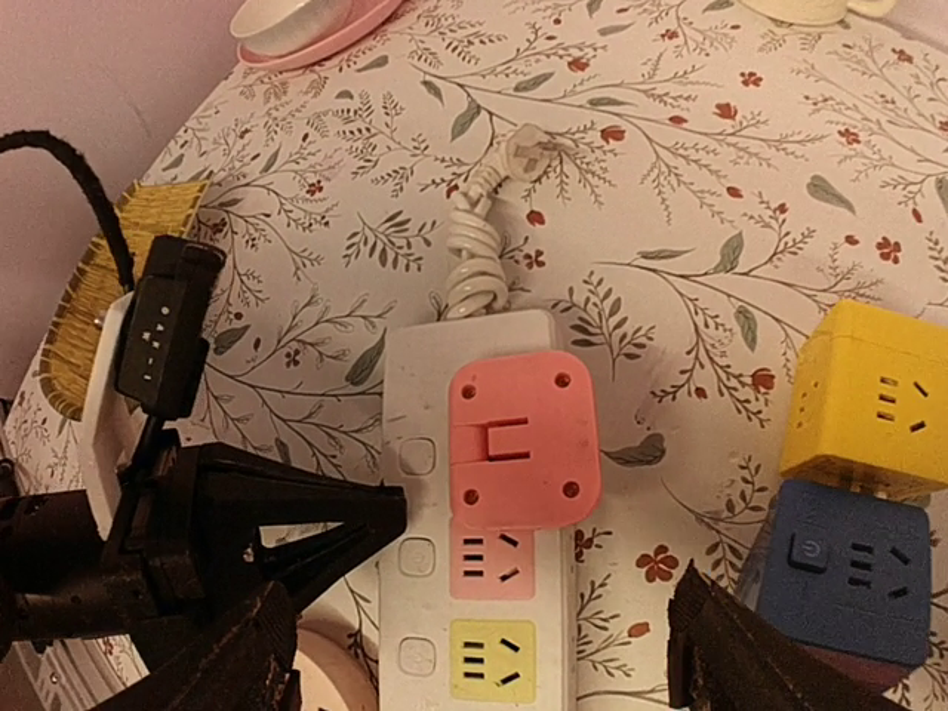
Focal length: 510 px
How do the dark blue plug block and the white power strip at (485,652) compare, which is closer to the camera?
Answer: The dark blue plug block.
